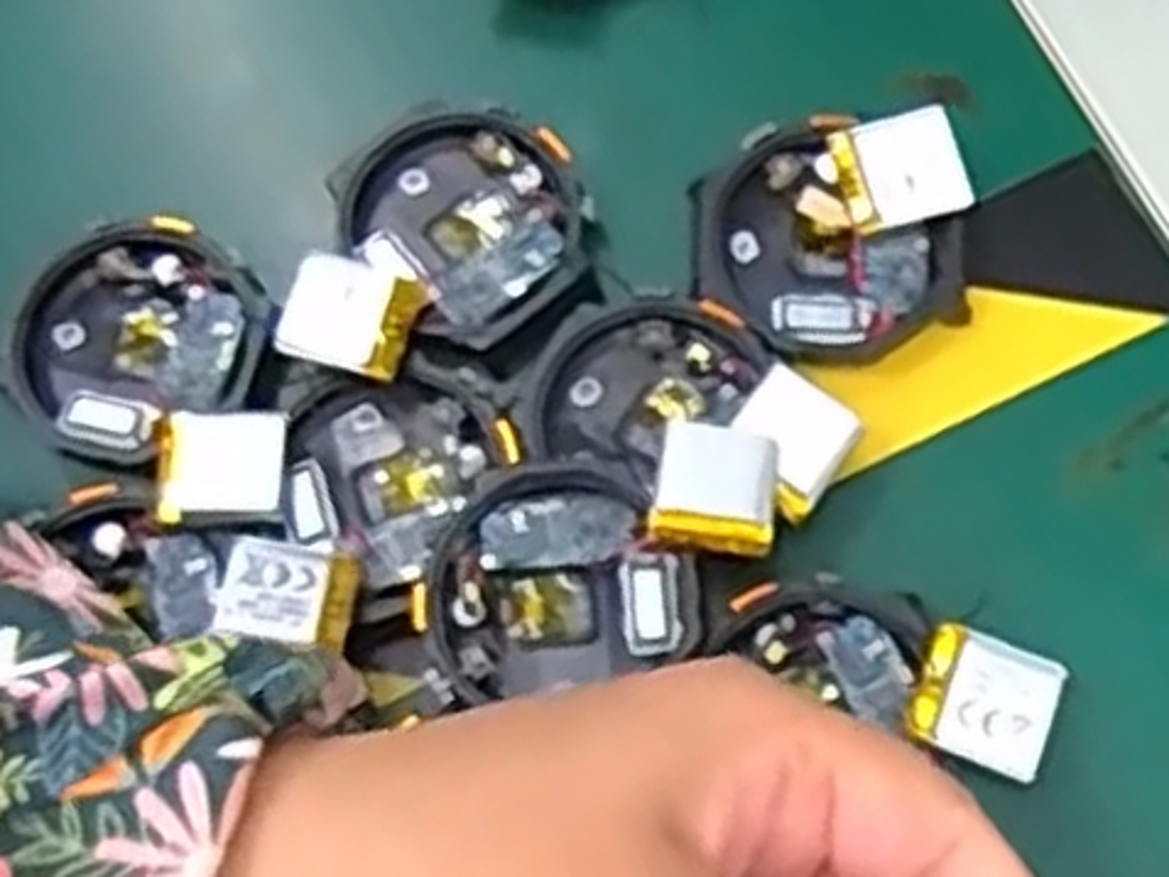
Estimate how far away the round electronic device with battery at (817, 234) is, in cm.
33.0
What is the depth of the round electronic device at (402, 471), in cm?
32.0
